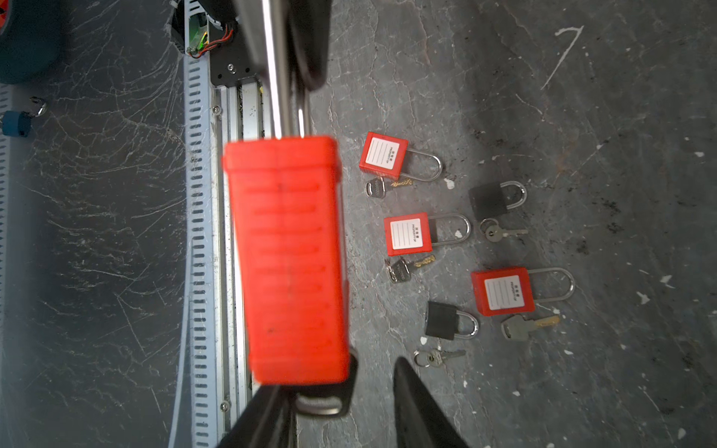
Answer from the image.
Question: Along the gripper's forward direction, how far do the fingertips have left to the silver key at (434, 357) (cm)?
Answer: Still 11.4 centimeters.

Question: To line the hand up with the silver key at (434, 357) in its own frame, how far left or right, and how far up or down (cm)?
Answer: The gripper should go 9.8 centimeters to the right and 14.8 centimeters down.

